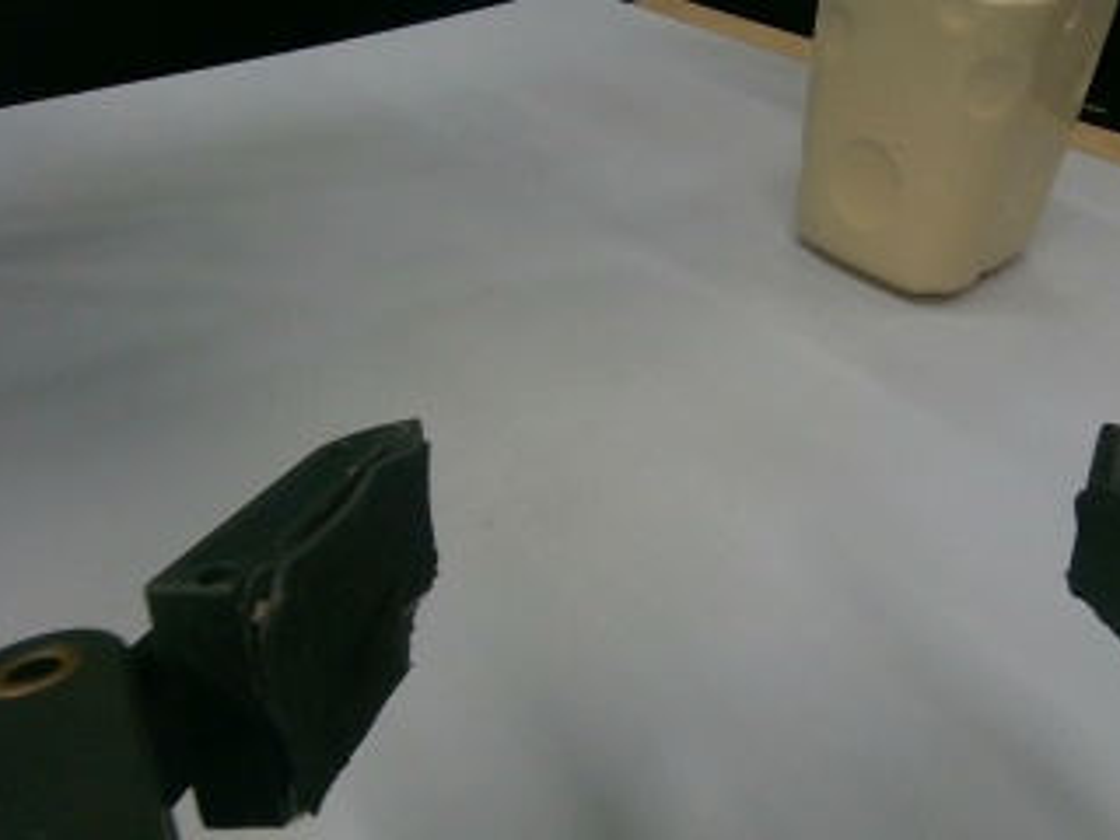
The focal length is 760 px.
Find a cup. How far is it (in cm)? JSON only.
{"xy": [939, 141], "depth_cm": 25.0}
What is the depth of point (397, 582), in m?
0.082
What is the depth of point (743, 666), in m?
0.183
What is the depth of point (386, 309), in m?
0.293
